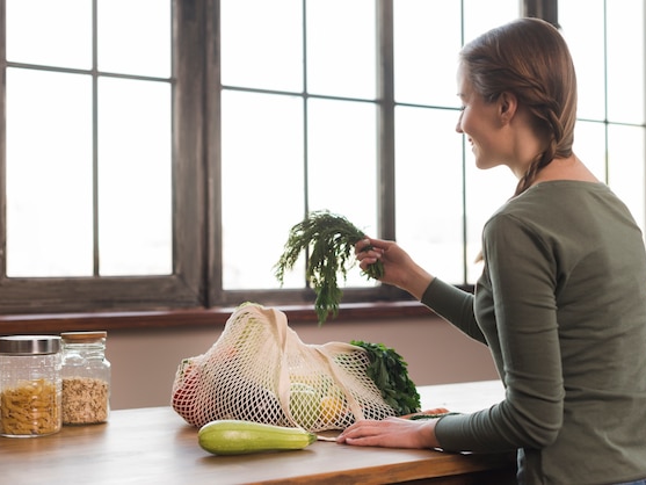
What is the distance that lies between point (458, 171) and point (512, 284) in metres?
2.21

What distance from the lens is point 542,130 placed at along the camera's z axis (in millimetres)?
1445

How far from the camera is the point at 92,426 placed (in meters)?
1.65

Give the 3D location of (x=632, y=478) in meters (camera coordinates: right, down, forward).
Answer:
(0.47, 0.36, 1.34)

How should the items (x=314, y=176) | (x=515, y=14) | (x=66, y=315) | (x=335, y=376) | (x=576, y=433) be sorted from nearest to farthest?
(x=576, y=433)
(x=335, y=376)
(x=66, y=315)
(x=314, y=176)
(x=515, y=14)

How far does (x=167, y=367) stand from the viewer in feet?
8.74

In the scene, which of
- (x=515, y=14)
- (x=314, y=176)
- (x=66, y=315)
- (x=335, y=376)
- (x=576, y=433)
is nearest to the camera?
(x=576, y=433)

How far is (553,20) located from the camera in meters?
3.64

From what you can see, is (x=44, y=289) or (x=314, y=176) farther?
(x=314, y=176)

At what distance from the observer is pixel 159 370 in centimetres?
265

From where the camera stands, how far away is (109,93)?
2718mm

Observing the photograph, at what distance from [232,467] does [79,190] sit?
5.16ft

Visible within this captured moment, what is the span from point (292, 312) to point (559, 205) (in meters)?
1.56

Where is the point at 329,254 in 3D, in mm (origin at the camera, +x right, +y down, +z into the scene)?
(14, 24, 1768)

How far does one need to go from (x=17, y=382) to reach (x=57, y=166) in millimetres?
1227

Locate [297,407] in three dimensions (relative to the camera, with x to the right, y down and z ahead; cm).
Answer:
(-4, 29, 156)

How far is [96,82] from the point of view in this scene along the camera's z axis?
269 centimetres

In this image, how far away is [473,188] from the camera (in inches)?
138

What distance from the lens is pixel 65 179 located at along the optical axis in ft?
8.73

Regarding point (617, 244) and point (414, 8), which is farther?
point (414, 8)

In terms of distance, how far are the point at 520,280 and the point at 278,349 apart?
50 centimetres

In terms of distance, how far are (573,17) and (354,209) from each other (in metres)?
1.37
